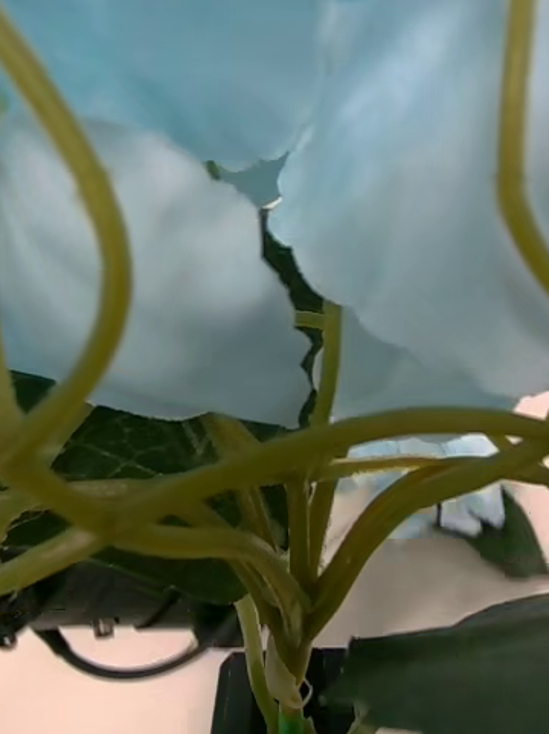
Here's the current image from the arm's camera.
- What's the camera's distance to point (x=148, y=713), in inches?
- Approximately 16.7 inches.
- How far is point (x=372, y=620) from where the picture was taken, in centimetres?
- 37.1 centimetres or so.
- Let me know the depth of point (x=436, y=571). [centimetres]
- About 36.6 centimetres.
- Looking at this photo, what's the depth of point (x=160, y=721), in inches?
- Estimated at 16.3 inches.
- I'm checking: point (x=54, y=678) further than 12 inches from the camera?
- yes
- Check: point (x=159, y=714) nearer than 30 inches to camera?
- yes
